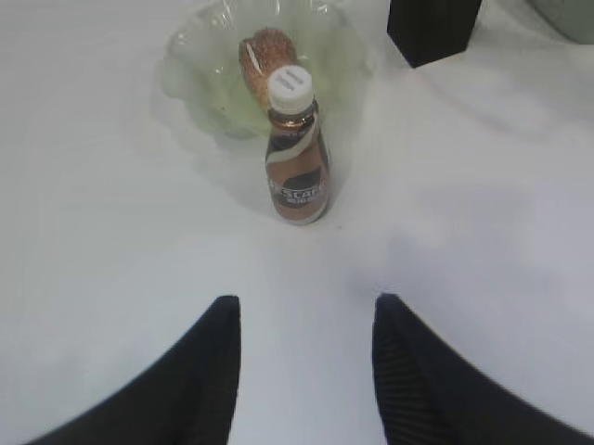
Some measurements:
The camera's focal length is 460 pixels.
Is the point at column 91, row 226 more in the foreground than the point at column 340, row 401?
no
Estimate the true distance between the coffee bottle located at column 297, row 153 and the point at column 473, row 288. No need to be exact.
8 inches
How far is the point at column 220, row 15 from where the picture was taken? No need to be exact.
21 inches
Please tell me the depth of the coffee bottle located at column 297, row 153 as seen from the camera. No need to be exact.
14 inches
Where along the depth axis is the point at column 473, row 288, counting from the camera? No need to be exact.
16 inches
